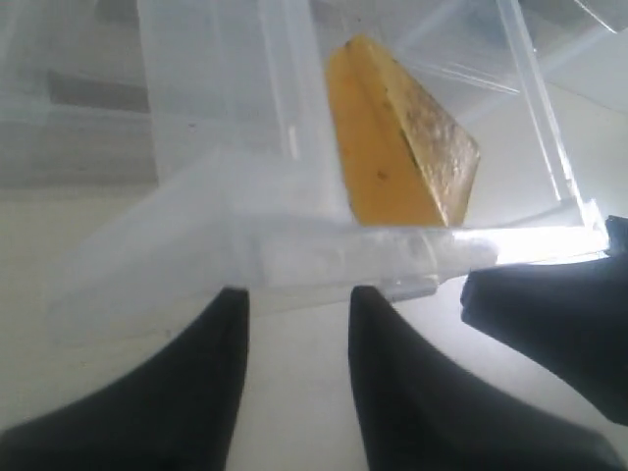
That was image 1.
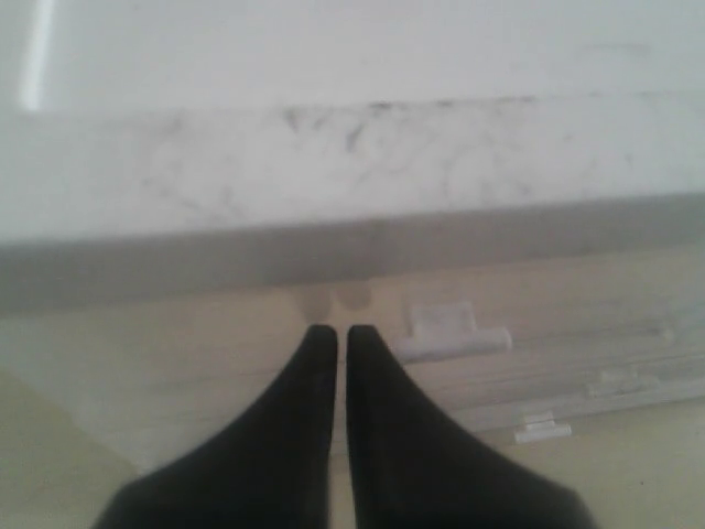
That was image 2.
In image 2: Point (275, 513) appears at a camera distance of 5.0 cm.
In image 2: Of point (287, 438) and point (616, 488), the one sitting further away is point (616, 488).
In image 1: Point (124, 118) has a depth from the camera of 22.9 cm.
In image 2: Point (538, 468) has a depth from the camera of 28.9 cm.
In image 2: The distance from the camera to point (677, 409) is 31.2 cm.
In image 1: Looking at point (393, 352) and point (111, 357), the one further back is point (111, 357).
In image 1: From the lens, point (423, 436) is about 6.7 cm away.
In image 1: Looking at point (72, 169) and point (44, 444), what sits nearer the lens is point (44, 444).
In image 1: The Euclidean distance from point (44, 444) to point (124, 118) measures 20.0 cm.
